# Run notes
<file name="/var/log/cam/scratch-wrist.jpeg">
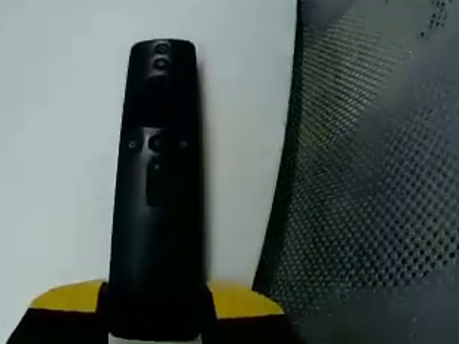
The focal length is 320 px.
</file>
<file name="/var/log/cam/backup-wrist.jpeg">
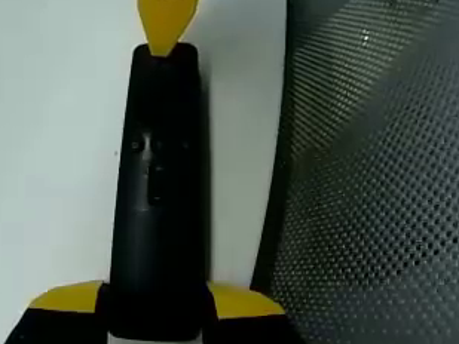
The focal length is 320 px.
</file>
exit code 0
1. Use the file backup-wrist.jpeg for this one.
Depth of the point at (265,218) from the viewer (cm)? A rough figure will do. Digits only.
15
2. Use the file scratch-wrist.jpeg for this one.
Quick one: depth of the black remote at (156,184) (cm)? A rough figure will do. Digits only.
12
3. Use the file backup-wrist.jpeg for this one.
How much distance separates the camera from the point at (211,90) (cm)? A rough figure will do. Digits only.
17
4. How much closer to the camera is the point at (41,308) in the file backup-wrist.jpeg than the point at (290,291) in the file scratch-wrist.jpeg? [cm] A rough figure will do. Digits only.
7
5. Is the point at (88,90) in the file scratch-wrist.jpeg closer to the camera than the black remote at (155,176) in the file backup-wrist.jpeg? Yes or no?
no
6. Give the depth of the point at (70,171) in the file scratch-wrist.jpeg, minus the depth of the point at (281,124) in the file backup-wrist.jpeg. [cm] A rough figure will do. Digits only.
-4
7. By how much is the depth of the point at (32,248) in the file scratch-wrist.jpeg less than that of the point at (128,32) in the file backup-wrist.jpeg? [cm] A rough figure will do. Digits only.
6
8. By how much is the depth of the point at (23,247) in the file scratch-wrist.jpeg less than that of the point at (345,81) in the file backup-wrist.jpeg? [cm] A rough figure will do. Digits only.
4
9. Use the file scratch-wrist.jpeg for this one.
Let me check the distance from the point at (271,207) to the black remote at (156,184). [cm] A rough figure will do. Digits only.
6
